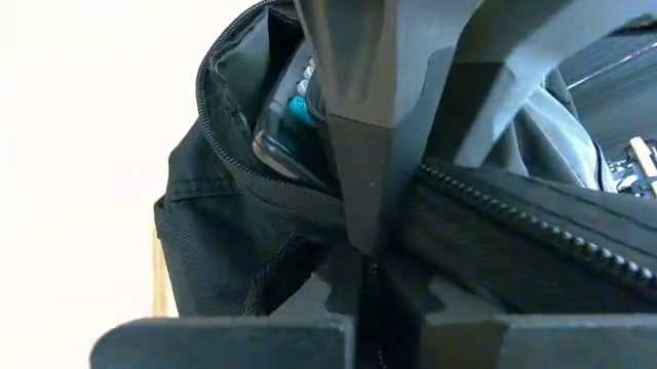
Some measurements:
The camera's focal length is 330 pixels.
In the actual world, the zip teeth near 555,232 is how far from the spot at pixel 531,69, in m? Return JSON.
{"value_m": 0.038}
Which of the two, the spot at pixel 170,142 or the zip teeth near 555,232, is further from the camera? Return JSON.
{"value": "spot at pixel 170,142"}
Give me the range from the camera to the spot at pixel 149,34. [m] Return JSON.
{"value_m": 0.207}
In this picture, how far from the camera is the spot at pixel 160,132, in m? Return JSON.
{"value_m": 0.190}
What's the distance from my viewpoint to the spot at pixel 531,69, in m? Return JSON.
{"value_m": 0.075}
What's the 3D distance the spot at pixel 248,250 to the spot at pixel 224,17, in m? Return JSON.
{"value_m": 0.210}
Which one is closer to the lens, the spot at pixel 502,112 or the spot at pixel 248,250, in this image? Return JSON.
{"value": "spot at pixel 502,112"}
the depth at the spot at pixel 224,17, in m? Return JSON.
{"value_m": 0.253}
